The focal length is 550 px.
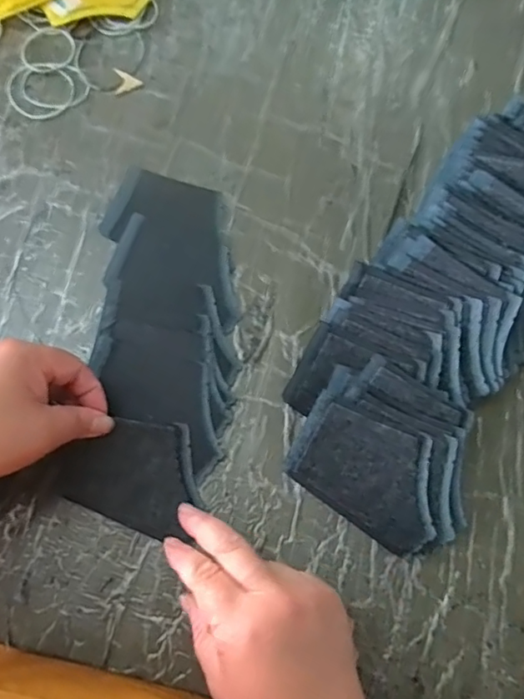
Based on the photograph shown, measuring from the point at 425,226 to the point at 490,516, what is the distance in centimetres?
20.1

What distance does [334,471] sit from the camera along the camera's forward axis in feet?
1.213

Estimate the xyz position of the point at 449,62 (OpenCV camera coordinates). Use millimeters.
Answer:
(155, -239, 473)

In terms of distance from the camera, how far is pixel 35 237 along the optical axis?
0.413 m

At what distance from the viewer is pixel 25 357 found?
1.029 ft

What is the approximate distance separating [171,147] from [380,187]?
6.75 inches

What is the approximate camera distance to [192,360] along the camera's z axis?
39.2cm

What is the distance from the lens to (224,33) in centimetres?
48.0

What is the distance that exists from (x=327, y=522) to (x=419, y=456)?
0.075 metres

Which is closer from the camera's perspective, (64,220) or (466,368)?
(466,368)

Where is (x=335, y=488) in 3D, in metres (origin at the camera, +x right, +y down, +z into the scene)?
(0.048, 0.092, 0.370)

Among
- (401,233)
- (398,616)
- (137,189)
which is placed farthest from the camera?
(137,189)

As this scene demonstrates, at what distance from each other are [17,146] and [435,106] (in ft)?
1.115

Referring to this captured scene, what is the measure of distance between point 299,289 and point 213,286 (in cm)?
6.5

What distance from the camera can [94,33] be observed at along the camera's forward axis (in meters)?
0.465

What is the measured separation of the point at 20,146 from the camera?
1.437 feet

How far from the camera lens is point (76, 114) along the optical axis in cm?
45.2

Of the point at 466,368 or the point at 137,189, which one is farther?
the point at 137,189

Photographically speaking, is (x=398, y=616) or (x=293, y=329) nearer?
(x=398, y=616)

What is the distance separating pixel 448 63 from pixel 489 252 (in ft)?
0.661

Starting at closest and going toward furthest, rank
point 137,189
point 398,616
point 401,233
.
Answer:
point 398,616
point 401,233
point 137,189

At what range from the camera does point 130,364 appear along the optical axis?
384 millimetres

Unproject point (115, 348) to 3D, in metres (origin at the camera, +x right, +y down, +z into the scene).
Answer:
(-0.104, -0.001, 0.389)
